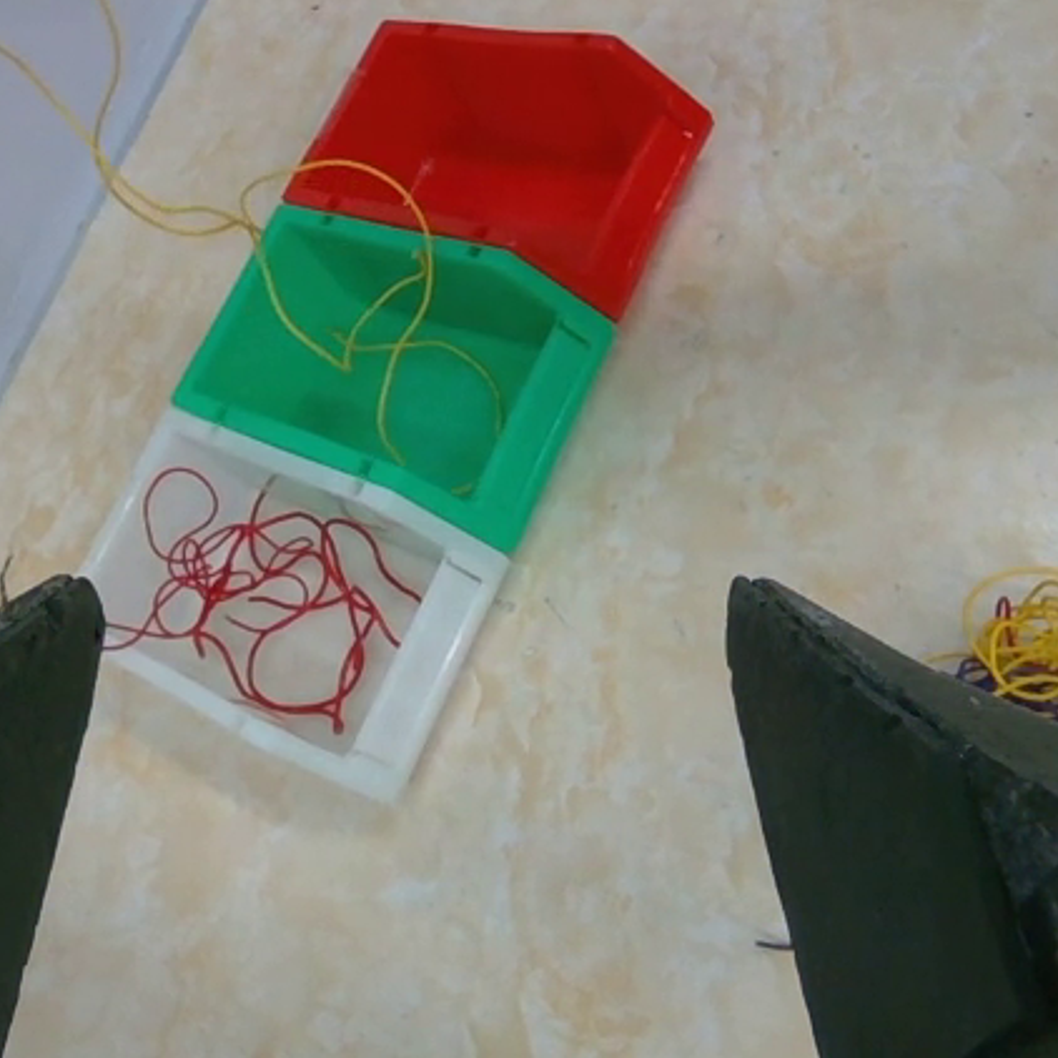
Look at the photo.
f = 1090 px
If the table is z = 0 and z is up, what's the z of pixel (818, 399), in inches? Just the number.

0.0

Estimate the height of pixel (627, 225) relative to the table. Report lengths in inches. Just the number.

1.5

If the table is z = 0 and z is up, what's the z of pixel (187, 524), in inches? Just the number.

2.1

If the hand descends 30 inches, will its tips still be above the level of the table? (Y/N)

N

